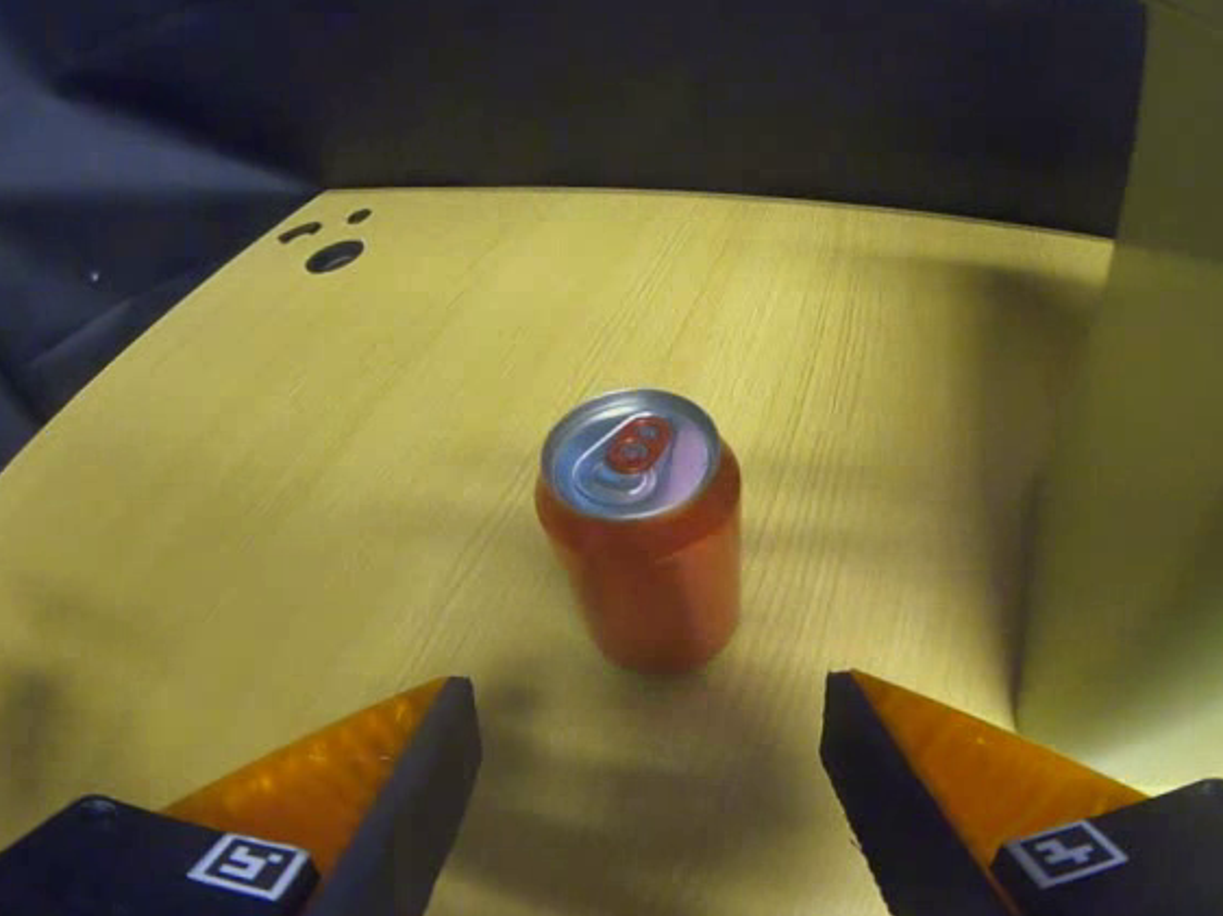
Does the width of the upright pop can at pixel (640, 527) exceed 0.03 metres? yes
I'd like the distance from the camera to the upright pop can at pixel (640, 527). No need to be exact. The camera is 18 centimetres from the upright pop can at pixel (640, 527).
